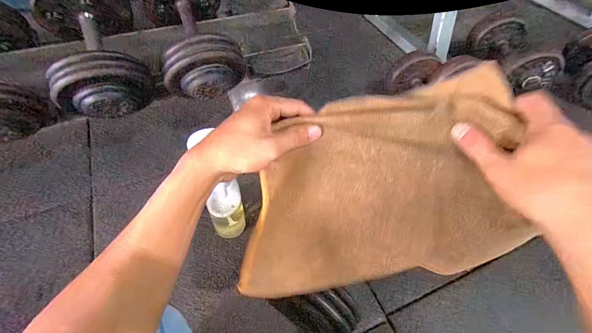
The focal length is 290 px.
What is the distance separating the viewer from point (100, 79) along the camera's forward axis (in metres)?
0.523

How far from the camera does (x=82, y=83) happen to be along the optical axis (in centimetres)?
50.7

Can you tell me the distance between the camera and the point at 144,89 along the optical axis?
61.9 centimetres

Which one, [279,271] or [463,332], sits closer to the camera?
[279,271]

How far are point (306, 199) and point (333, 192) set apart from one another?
0.031 m

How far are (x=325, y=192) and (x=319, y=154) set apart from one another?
4.3 cm

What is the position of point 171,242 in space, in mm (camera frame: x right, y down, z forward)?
(-108, 67, 254)

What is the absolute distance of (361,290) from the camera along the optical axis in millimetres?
574

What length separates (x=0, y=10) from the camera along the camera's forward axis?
1.840ft

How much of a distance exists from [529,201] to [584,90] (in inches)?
40.88

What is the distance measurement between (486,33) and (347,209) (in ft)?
3.318

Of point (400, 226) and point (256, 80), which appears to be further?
point (256, 80)

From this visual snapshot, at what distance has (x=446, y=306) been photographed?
0.562 meters

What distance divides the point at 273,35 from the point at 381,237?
2.175 feet

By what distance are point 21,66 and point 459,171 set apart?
877mm

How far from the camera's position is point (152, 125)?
668mm

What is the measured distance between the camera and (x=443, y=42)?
3.081 ft

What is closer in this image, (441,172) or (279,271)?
(441,172)

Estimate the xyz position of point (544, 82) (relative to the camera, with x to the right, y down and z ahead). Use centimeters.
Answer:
(72.8, -24.7, 85.5)

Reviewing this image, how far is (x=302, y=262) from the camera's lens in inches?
12.98

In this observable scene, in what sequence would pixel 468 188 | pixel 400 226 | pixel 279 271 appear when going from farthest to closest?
pixel 279 271 → pixel 400 226 → pixel 468 188

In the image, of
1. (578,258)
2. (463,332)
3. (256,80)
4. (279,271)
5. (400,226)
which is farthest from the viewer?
(256,80)

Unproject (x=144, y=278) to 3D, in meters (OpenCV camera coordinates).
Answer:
(-0.124, 0.092, 0.239)
